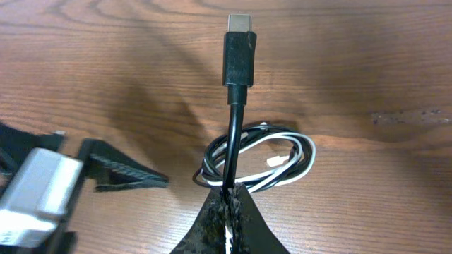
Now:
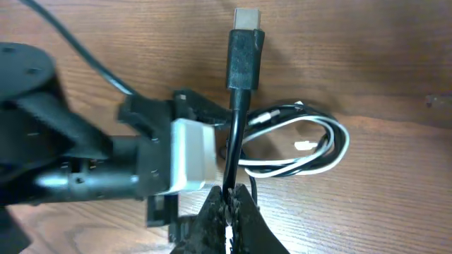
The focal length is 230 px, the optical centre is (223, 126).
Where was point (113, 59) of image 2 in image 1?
[80, 87]
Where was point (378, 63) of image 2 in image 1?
[331, 86]
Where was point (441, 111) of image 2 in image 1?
[386, 127]
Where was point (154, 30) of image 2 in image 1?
[122, 58]
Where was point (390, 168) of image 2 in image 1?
[348, 181]
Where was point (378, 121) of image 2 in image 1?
[335, 138]
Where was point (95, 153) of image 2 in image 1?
moved
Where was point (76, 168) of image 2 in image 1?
moved
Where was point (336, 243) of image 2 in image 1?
out of view
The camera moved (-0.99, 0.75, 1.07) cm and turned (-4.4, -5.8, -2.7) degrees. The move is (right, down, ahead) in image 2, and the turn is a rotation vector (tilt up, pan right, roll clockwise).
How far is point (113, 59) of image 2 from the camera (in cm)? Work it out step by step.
In image 1: (80, 87)
Lens distortion: small
Without the rotation = (80, 87) rotated by (4.4, 5.8, 2.7) degrees = (111, 65)
Disparity in y = 65 - 59 = 6 px, too small to triangulate
Estimated depth ≈ 39.5 cm
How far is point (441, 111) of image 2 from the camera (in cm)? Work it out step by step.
In image 1: (386, 127)
Lens distortion: small
Without the rotation = (386, 127) rotated by (4.4, 5.8, 2.7) degrees = (424, 118)
Disparity in x = 424 - 441 = -17 px
Pixels from centre = 424 - 223 = 201 px
Depth = (focal length · move right - pixels from centre · move ahead) / disparity = (230 · (-0.99) - 201 · 1.07) / (-17) = (-227.7 - 215.07) / (-17) = -442.77 / (-17) = 26.0 cm
